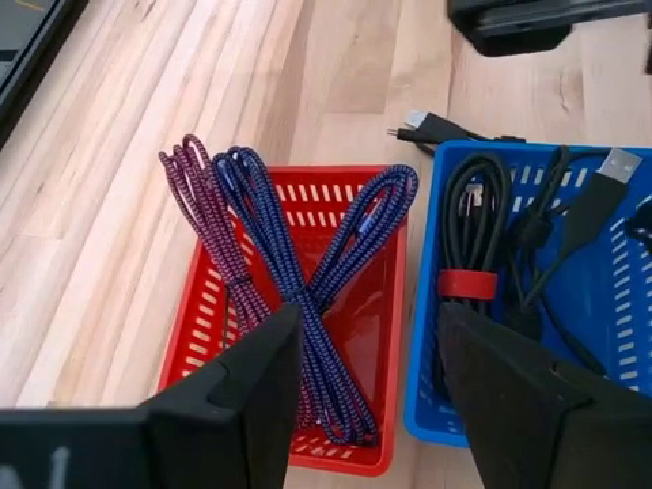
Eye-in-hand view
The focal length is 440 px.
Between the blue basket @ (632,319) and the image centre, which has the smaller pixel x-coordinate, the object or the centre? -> the centre
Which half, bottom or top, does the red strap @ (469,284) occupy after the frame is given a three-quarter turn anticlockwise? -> bottom
